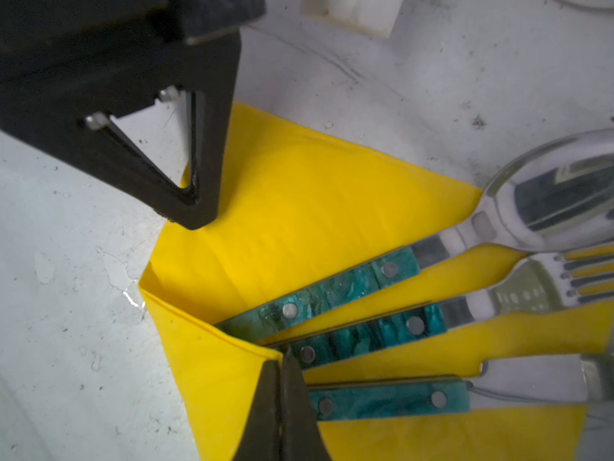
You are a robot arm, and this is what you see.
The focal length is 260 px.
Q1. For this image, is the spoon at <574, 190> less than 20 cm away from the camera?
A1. yes

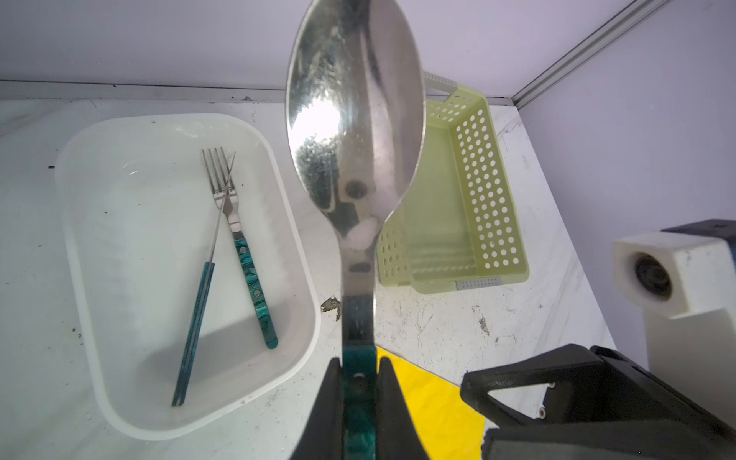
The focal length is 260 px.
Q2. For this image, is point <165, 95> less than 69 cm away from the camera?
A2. yes

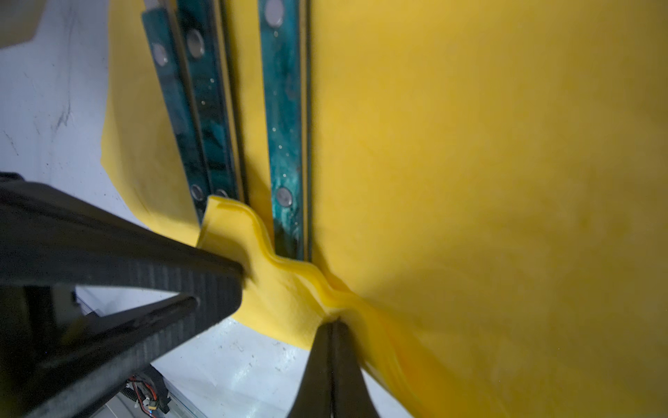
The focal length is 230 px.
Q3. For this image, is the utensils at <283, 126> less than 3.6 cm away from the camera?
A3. no

